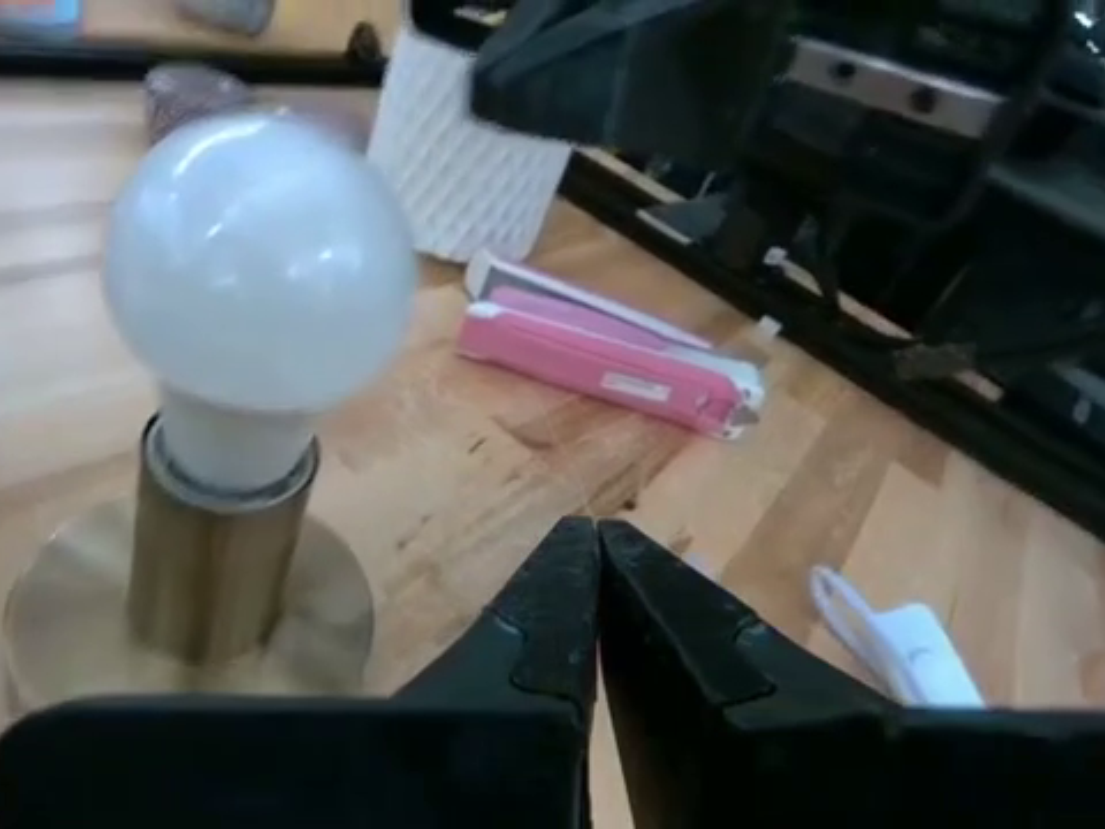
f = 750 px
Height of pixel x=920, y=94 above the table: 19.6 cm
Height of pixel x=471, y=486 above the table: 0.0 cm
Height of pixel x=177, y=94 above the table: 3.5 cm
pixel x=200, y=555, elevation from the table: 6.0 cm
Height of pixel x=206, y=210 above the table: 14.3 cm
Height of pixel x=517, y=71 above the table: 17.2 cm
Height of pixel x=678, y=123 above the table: 16.9 cm
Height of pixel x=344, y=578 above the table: 1.5 cm
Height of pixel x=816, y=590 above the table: 0.0 cm
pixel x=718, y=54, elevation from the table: 18.6 cm
